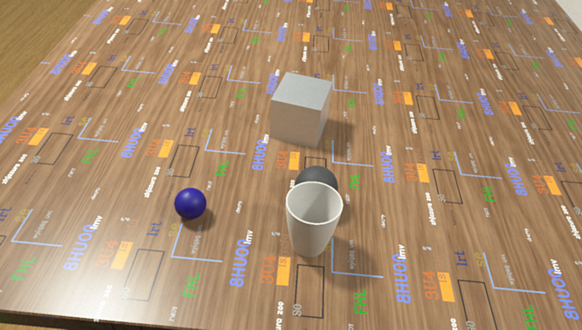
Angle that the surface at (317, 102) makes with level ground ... 0°
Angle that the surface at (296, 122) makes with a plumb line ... 0°
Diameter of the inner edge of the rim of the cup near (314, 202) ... 6.1 cm
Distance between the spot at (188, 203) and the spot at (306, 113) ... 21.5 cm
